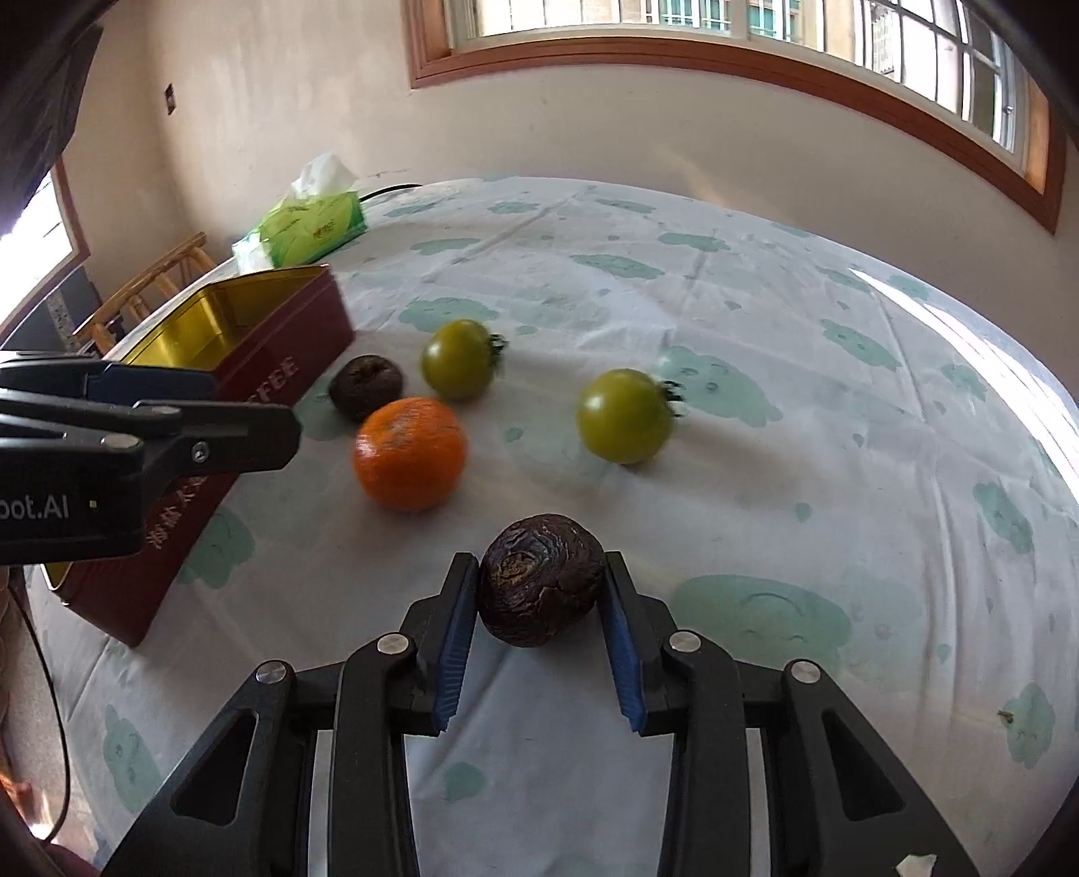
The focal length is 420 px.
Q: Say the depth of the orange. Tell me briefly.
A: 13.2 centimeters from the camera.
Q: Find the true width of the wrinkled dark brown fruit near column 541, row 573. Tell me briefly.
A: My estimate is 3.7 centimeters.
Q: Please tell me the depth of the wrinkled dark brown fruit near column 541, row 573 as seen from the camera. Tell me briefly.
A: About 10.2 centimeters from the camera.
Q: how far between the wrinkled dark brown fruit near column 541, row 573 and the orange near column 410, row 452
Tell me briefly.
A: 6.0 centimeters
